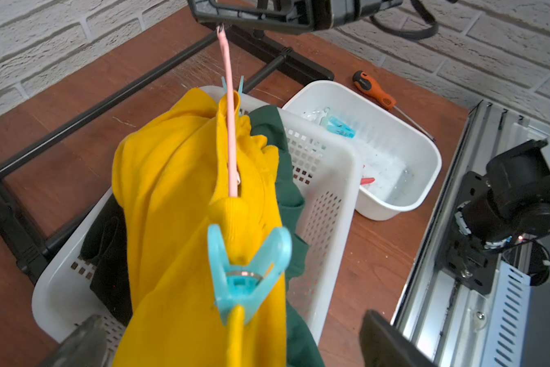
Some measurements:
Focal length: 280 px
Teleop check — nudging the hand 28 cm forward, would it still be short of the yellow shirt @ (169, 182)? Nope
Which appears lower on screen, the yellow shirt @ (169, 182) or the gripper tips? The gripper tips
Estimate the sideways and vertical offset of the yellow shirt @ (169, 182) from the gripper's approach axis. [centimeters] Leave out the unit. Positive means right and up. [-6.4, -4.7]
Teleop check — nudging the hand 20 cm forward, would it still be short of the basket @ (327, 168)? Yep
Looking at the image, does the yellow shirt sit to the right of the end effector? Nope
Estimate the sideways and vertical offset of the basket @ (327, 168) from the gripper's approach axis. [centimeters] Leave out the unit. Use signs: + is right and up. [13.6, -10.0]
